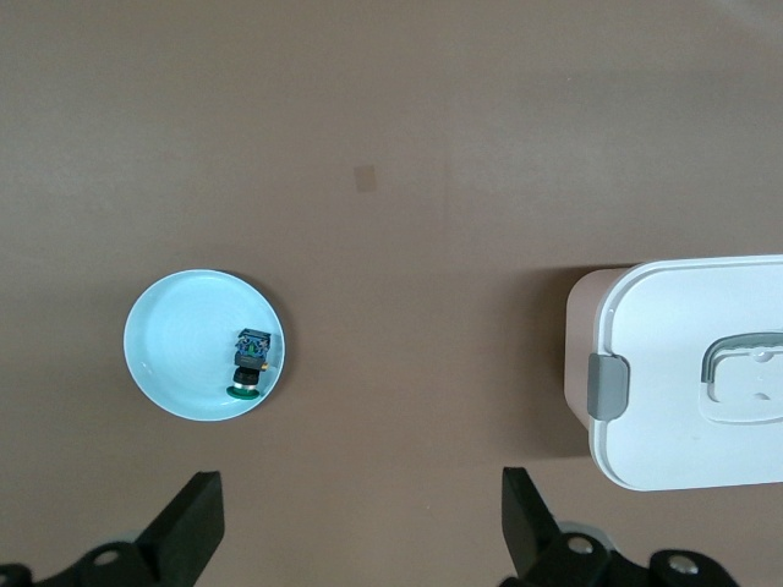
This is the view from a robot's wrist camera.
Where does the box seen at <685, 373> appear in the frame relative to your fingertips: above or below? above
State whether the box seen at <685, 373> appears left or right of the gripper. right
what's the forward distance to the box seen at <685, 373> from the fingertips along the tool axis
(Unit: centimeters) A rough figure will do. 29 cm
